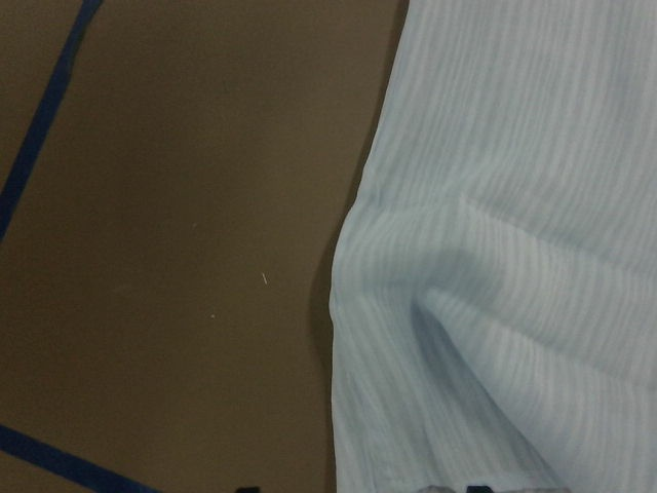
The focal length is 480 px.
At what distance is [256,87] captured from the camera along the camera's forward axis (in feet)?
0.706

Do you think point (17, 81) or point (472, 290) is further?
point (17, 81)

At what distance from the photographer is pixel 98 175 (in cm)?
21.6

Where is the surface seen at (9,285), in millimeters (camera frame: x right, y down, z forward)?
(-142, 16, 212)

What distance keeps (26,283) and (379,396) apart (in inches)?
6.37

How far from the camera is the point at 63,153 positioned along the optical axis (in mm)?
218

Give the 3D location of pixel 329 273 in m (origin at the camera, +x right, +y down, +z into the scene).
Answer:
(0.000, 0.010, 0.202)

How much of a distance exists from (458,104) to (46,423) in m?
0.222

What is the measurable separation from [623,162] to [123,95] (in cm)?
22.0

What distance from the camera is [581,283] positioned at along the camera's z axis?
0.627ft

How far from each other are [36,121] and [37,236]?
0.178ft

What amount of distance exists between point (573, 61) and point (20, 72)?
0.828 feet

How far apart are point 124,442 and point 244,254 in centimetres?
9.2

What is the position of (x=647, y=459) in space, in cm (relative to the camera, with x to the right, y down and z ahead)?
(12.0, 7.9, 17.9)

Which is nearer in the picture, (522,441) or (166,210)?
(522,441)

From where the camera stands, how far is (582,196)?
7.70 inches

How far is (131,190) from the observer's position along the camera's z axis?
0.700 ft

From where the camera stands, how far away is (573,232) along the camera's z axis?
0.194m

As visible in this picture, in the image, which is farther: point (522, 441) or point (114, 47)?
point (114, 47)

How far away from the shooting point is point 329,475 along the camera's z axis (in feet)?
0.624

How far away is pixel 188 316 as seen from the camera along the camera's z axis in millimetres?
204
